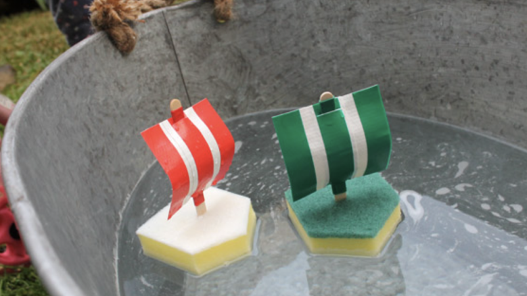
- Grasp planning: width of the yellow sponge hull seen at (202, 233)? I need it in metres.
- 0.059 metres
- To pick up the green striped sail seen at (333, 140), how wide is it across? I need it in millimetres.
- 81 millimetres
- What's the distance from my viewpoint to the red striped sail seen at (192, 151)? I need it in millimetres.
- 579 millimetres
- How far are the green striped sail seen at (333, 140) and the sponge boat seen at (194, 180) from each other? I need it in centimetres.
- 10.6 centimetres
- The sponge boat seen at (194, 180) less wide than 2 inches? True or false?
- False
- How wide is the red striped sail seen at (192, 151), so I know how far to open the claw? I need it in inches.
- 2.4 inches
